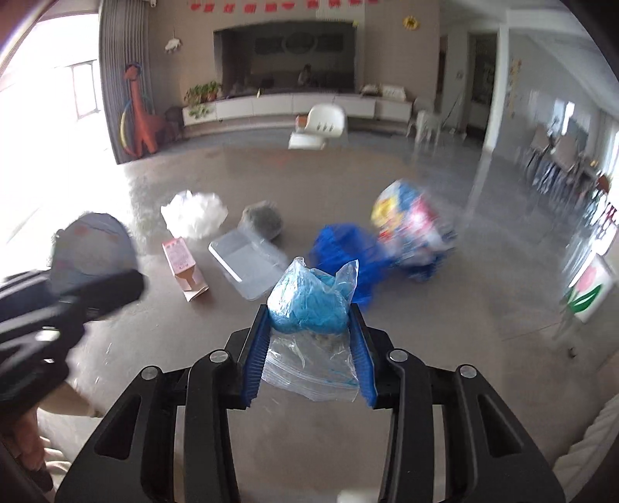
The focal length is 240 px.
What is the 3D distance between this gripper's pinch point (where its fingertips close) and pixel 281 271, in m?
0.143

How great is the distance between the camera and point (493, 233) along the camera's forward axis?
105.2 cm

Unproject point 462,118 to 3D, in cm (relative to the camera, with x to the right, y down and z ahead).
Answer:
(286.1, -252.7, 320.9)

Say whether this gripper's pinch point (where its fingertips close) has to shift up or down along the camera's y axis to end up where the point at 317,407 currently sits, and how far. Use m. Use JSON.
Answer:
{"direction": "down", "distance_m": 0.084}

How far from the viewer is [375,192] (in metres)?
0.420

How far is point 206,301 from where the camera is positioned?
236mm

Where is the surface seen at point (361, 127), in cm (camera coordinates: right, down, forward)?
(63.1, -153.4, 254.7)

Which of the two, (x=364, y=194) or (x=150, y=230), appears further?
(x=364, y=194)

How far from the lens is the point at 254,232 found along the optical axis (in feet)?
0.919

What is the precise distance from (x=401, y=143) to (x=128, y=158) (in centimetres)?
324.1

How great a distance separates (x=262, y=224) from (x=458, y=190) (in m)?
1.687

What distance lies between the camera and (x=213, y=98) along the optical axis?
2230mm

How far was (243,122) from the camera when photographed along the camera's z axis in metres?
2.529

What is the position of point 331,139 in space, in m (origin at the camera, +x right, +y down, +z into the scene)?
(0.134, -0.705, 1.338)

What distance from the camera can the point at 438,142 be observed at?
2.510 metres

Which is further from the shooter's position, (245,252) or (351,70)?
(351,70)

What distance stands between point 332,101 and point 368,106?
40.8cm

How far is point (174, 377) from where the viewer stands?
0.232 ft

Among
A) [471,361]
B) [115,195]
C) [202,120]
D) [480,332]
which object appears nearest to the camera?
[471,361]

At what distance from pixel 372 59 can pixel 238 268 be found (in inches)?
118.38

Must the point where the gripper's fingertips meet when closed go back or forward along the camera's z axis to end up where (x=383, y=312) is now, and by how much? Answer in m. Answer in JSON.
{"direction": "forward", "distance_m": 0.099}

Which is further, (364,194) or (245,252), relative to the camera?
(364,194)

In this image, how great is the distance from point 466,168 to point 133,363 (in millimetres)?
2587

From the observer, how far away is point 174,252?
251 millimetres

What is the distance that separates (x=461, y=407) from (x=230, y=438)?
0.546 feet

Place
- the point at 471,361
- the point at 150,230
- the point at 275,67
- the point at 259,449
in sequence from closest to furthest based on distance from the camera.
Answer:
the point at 259,449, the point at 471,361, the point at 150,230, the point at 275,67

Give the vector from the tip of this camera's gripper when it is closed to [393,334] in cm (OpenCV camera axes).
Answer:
(7.9, 4.0, 8.0)
